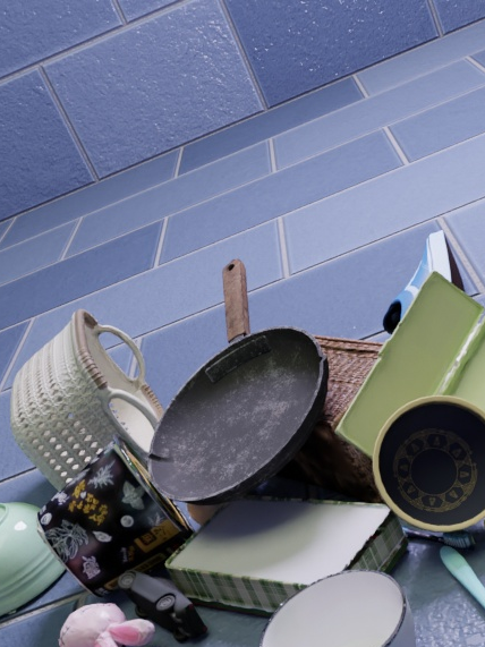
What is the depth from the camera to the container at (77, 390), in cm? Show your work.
Edges: (79, 310), (143, 450)
Actual span parallel to the image plane ≈ 18.0 cm
Span in pixels = √((143 - 79)² + (450 - 310)²) = 154 px
Focal length ≈ 1040 px
Depth = focal length × actual span / span in pixels = 1040 × 18.0 / 154 = 121.6 cm
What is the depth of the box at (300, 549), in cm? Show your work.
Edges: (171, 556), (400, 555)
Actual span parallel to the image plane ≈ 20.2 cm
Span in pixels = √((400 - 171)² + (556 - 555)²) = 229 px
Depth = focal length × actual span / span in pixels = 1040 × 20.2 / 229 = 91.7 cm
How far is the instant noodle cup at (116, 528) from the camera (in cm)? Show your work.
Edges: (80, 474), (158, 572)
Actual span parallel to the image plane ≈ 12.2 cm
Span in pixels = √((158 - 80)² + (572 - 474)²) = 125 px
Depth = focal length × actual span / span in pixels = 1040 × 12.2 / 125 = 101.5 cm
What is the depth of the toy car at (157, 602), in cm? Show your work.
Edges: (127, 572), (196, 639)
Actual span parallel to the image plane ≈ 8.7 cm
Span in pixels = √((196 - 127)² + (639 - 572)²) = 96 px
Depth = focal length × actual span / span in pixels = 1040 × 8.7 / 96 = 94.2 cm
